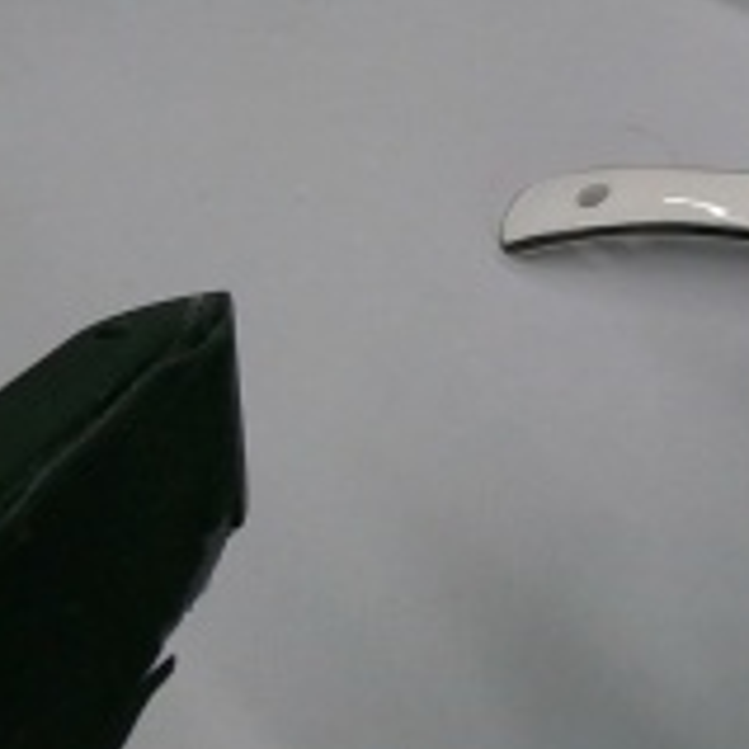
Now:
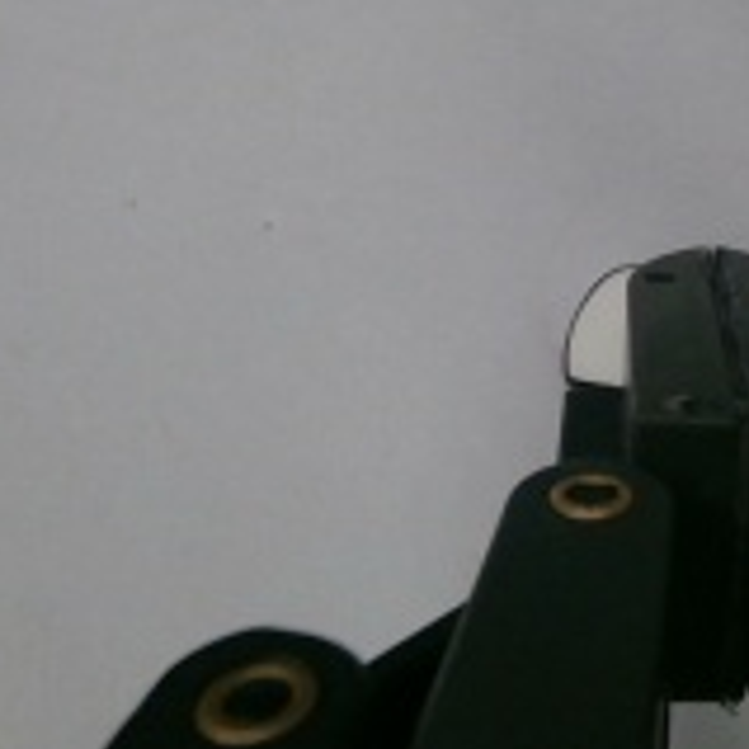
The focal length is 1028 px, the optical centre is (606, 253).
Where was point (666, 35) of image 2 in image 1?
[558, 68]
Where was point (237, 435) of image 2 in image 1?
[285, 309]
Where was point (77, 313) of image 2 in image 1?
[167, 260]
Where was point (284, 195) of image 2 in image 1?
[310, 179]
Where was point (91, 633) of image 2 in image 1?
hidden
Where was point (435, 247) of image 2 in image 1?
[414, 193]
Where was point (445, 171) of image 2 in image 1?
[418, 154]
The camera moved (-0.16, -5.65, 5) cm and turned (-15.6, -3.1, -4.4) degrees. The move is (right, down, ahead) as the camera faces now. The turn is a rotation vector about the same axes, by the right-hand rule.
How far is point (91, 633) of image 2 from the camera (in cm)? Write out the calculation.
Match in image 1: hidden, so can't triangulate
Depth: about 12.1 cm
